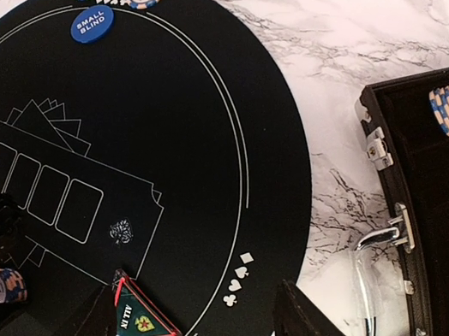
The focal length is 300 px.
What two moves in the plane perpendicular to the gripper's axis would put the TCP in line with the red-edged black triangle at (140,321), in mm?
left: 39 mm and down: 107 mm
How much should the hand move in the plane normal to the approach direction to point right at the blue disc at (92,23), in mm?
left: 100 mm and up: 86 mm
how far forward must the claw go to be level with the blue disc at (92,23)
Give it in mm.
238 mm
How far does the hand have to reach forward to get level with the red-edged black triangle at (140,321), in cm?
5.4 cm
